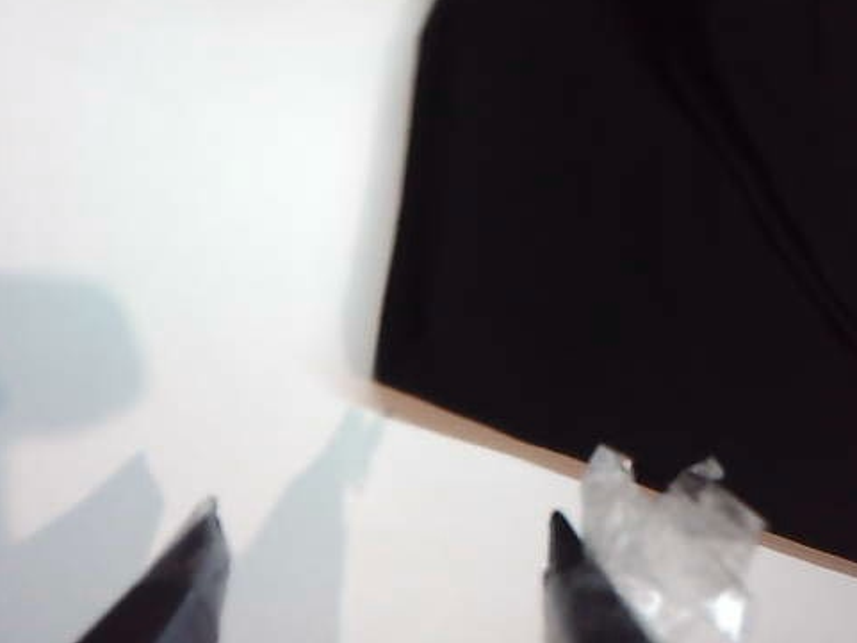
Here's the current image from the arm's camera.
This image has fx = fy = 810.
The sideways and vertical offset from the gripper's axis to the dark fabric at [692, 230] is 9.2 centimetres to the right and 6.9 centimetres down.
